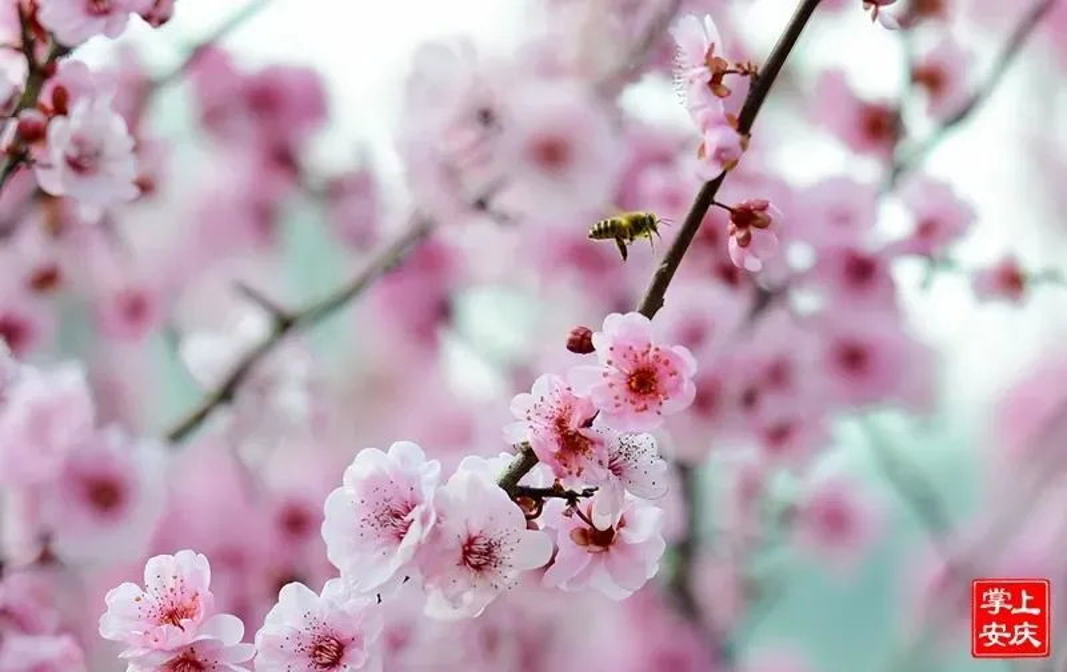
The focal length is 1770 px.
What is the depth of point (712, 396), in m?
0.47
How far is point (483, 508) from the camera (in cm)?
28.4
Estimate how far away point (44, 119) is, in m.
0.33
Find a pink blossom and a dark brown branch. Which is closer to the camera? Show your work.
Pink blossom: at (380, 515), depth: about 29.3 cm
Dark brown branch: at (302, 324), depth: about 45.1 cm
Comparison: 29.3 < 45.1
Answer: pink blossom
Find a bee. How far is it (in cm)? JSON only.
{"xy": [627, 228], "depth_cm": 30.9}
